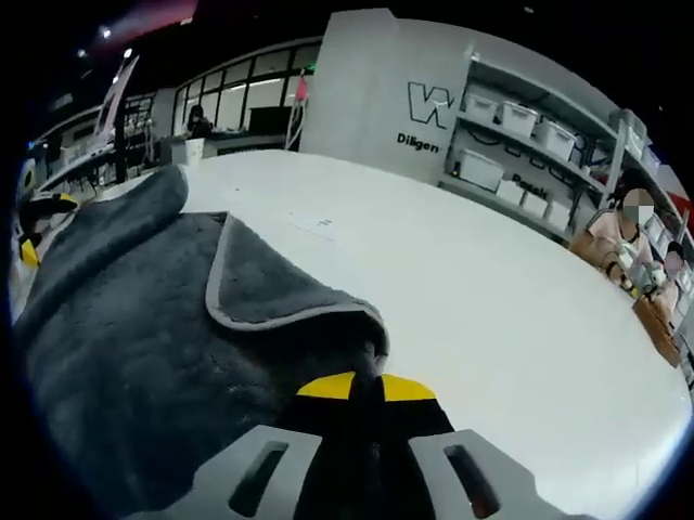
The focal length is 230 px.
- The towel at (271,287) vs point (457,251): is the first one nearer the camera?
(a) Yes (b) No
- a
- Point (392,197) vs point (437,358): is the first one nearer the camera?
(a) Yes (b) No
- b
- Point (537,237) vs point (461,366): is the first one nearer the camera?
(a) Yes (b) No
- b
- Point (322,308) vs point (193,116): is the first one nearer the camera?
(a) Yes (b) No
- a
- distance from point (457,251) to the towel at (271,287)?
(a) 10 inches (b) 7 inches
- a
